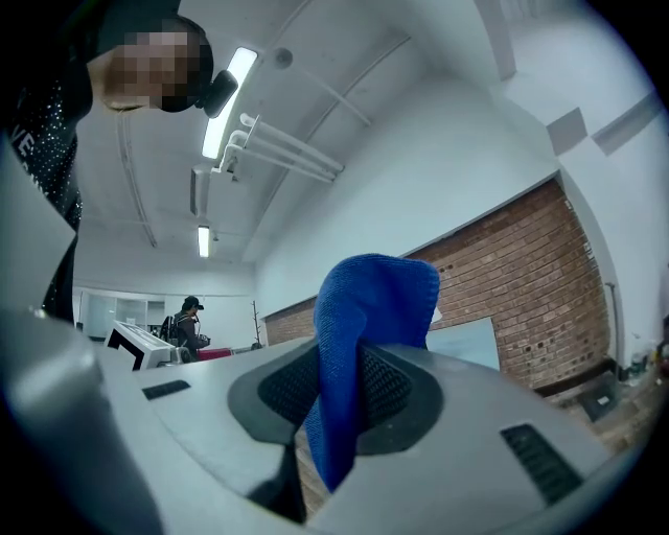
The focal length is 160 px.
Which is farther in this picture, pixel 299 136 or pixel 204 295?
pixel 204 295

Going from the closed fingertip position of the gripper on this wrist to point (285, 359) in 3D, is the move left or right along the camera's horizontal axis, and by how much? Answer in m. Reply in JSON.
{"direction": "left", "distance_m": 0.018}

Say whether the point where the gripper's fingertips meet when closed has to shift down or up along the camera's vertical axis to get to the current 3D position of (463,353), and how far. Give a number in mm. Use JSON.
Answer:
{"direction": "down", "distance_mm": 361}

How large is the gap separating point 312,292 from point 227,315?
3.14 meters

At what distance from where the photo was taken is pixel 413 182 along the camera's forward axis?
47.86 inches

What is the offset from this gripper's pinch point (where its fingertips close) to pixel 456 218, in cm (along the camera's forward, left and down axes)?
(85.2, -87.3, -36.7)

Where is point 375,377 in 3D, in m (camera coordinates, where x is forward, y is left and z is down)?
(0.080, -0.023, 0.068)

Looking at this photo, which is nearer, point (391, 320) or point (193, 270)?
point (391, 320)

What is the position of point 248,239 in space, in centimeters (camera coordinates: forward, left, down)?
(350.5, 211.8, -54.6)

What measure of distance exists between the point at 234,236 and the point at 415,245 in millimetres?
3657

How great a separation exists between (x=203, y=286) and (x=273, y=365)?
5.01 m

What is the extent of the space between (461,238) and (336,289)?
1.36m

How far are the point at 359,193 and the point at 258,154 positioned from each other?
4.026 ft

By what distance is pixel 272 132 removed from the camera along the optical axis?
1330 mm

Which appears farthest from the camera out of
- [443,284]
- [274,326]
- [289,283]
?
[274,326]

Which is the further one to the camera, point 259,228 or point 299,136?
point 259,228

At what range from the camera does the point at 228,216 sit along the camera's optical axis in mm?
2210

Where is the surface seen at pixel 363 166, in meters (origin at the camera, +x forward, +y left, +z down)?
(1.663, -0.316, -1.117)

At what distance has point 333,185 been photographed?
6.678 ft

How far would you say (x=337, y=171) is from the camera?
6.521ft

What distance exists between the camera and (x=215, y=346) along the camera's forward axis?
3.20 meters

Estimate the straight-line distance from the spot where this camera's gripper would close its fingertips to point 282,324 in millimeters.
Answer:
3570

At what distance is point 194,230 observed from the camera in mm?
2654

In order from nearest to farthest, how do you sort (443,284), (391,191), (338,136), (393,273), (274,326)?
(393,273) < (443,284) < (391,191) < (338,136) < (274,326)

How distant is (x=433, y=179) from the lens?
108.5 cm

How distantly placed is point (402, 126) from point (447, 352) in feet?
6.50

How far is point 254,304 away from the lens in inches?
123.95
